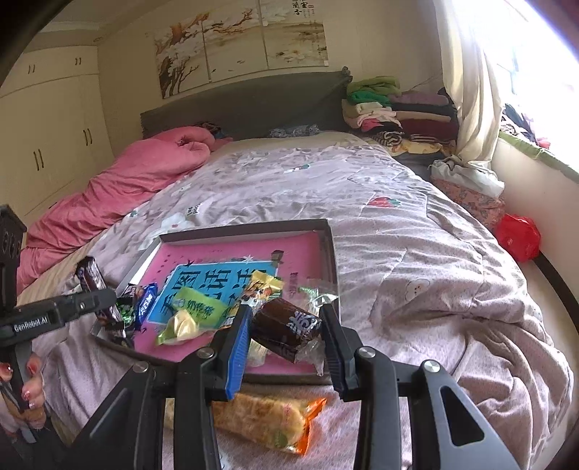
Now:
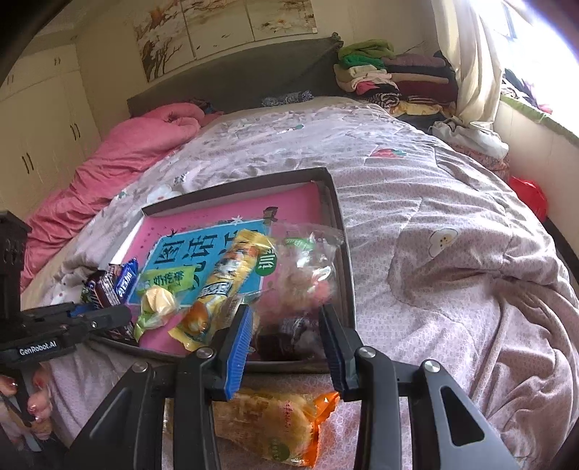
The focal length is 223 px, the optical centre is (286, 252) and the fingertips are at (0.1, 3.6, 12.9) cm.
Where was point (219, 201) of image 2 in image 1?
[232, 239]
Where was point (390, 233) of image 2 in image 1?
[374, 281]
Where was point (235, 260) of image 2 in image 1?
[254, 298]
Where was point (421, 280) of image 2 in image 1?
[397, 319]
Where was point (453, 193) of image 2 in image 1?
[435, 244]
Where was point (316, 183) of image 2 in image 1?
[317, 232]
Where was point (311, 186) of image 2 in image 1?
[312, 234]
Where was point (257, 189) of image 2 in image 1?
[266, 233]
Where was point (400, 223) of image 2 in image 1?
[384, 272]
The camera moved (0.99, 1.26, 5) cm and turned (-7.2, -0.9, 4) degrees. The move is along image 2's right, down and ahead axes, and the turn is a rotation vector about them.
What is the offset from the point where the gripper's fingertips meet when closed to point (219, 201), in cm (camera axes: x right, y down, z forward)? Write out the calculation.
In image 1: (232, 239)
Lens distortion: too large to triangulate
Depth ~ 30.0 cm
Right of the camera ~ -9.5 cm
Down from the camera ~ -7.2 cm
Offset = (right, down, depth) - fingertips = (-9.5, -7.2, 30.0) - (0.1, 3.6, 12.9) = (-9.6, -10.8, 17.1) cm
Is that point where the fingertips would close? no
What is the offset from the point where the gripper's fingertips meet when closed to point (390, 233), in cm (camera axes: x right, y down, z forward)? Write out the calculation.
In image 1: (374, 281)
Lens distortion: too large to triangulate
Depth ~ 17.9 cm
Right of the camera ~ 9.0 cm
Down from the camera ~ -1.7 cm
Offset = (right, down, depth) - fingertips = (9.0, -1.7, 17.9) - (0.1, 3.6, 12.9) = (8.9, -5.3, 5.0) cm
Is that point where the fingertips would close? no
